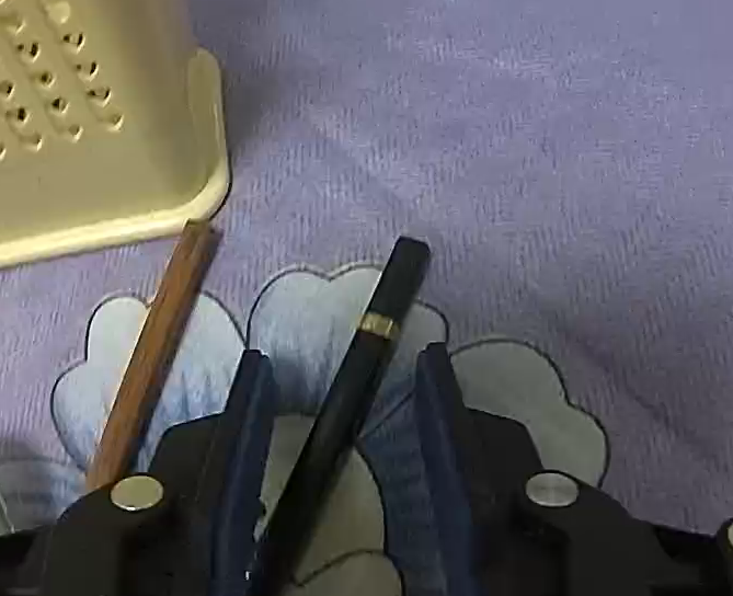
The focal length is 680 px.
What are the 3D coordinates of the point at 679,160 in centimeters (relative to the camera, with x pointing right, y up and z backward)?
(7.7, 3.1, -15.0)

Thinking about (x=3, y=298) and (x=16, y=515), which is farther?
(x=3, y=298)

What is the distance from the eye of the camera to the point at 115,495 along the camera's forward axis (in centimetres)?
8.0

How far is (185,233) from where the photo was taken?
147 mm

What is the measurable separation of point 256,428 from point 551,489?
48mm

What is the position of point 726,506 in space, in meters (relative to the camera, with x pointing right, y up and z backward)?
(0.068, -0.042, -0.112)

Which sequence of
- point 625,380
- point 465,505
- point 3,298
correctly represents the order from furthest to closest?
point 3,298
point 625,380
point 465,505

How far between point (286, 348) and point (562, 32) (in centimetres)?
11.7

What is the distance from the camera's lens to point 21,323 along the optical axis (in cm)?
14.5

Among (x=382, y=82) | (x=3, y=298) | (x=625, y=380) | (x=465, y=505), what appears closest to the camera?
(x=465, y=505)

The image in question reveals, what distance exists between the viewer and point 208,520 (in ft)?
0.262

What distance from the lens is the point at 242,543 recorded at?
0.086 meters

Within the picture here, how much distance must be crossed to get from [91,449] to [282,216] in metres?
0.068

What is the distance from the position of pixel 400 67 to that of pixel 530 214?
2.25 inches

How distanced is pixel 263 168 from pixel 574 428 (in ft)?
0.308

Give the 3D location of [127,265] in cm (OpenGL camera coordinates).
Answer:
(-5.6, 0.7, -15.0)

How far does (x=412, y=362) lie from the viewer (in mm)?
135

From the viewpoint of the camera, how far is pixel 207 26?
7.36 inches

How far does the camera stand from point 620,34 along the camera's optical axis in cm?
17.2

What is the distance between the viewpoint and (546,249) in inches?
5.65

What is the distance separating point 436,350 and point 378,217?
0.042m

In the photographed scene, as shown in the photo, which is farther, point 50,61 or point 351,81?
point 351,81

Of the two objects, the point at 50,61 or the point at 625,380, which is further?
the point at 625,380
